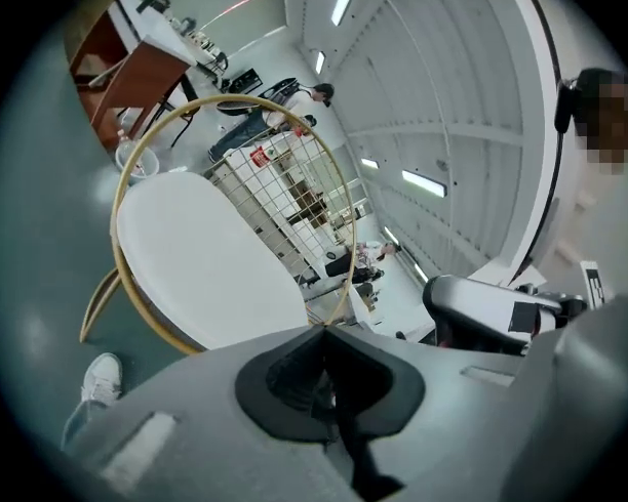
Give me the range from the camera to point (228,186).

It's roughly 49.2 cm from the lens.

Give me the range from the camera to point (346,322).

It's roughly 126.7 cm from the lens.

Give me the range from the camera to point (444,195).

It's roughly 178.0 cm from the lens.

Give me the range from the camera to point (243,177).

It's roughly 47.7 cm from the lens.

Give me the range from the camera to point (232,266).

It's roughly 23.1 cm from the lens.

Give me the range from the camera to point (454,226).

It's roughly 225.9 cm from the lens.

